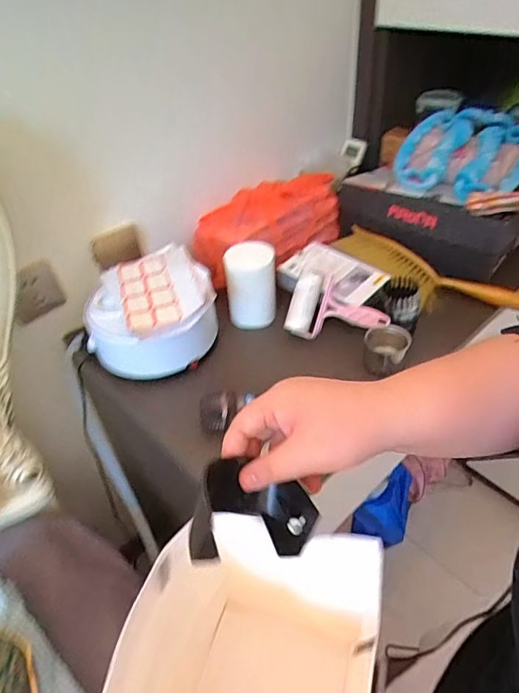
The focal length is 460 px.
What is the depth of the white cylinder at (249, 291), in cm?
78.9
